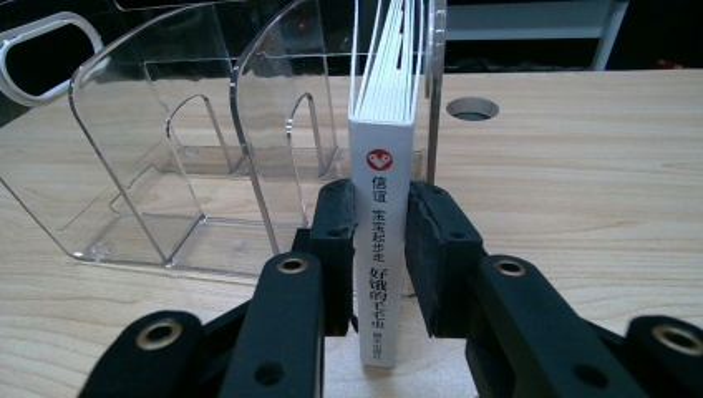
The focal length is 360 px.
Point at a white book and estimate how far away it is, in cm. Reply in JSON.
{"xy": [383, 198], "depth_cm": 9.4}
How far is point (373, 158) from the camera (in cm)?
8.8
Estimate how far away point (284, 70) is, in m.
0.192
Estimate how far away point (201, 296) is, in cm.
21.5
